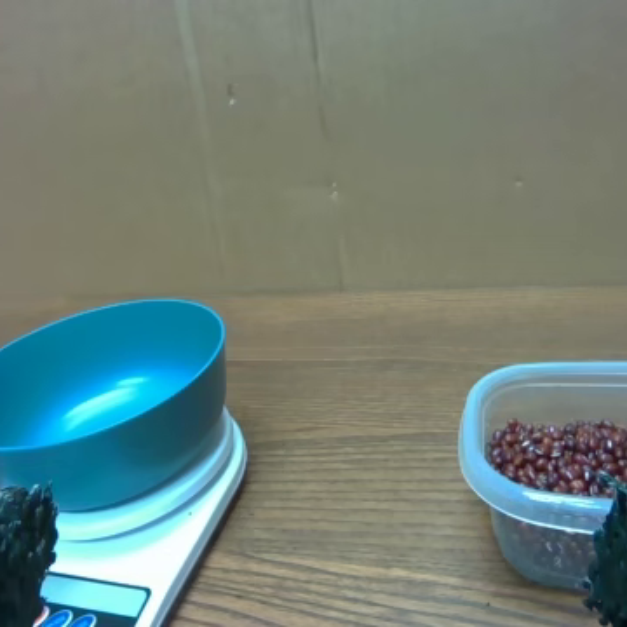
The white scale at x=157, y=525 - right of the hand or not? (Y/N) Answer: N
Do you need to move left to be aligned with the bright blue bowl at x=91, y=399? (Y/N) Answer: Y
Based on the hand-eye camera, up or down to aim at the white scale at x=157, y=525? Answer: down
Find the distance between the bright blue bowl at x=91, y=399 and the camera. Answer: 41.2 cm
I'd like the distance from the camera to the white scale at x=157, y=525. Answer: 32.2 cm
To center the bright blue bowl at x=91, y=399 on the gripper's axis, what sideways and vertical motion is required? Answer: 17.9 cm to the left and 15.9 cm down
